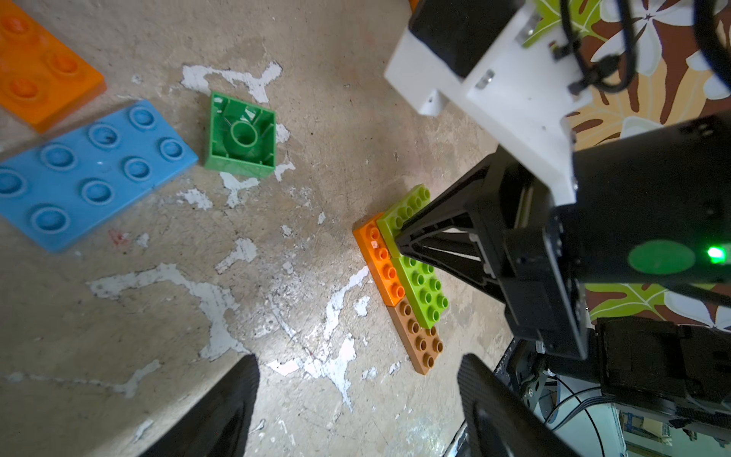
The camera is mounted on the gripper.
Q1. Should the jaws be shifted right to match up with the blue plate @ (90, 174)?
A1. no

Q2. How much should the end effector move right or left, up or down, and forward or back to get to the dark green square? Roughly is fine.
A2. left: 6 centimeters; up: 7 centimeters; forward: 8 centimeters

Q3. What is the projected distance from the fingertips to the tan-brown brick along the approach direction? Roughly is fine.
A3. 8 centimeters

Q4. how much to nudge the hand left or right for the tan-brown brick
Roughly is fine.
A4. right: 5 centimeters

